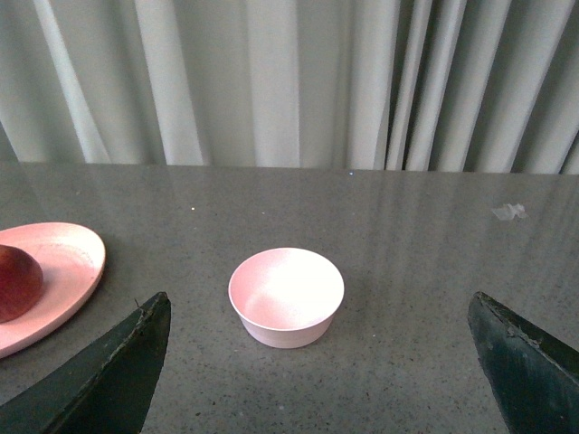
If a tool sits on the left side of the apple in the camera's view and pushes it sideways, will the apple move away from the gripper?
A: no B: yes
A
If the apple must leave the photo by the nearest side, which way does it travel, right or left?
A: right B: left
B
